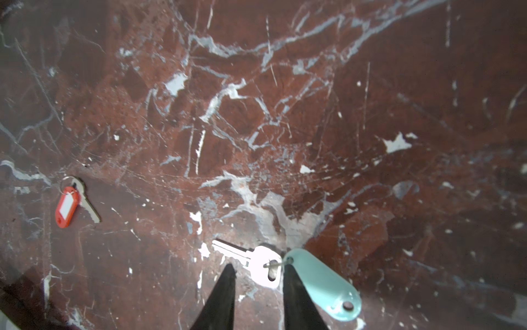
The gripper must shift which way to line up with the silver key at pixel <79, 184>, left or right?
Left for the silver key at pixel <79, 184>.

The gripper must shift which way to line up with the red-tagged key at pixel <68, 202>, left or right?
Left for the red-tagged key at pixel <68, 202>.

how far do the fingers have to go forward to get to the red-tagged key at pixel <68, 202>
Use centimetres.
9.6 centimetres forward.

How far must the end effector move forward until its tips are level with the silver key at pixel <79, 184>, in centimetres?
9.9 centimetres from the fingertips.

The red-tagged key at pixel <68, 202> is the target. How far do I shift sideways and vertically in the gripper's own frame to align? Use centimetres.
You'd move 19.2 centimetres left and 2.9 centimetres down.

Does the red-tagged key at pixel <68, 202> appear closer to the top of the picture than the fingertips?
Yes.

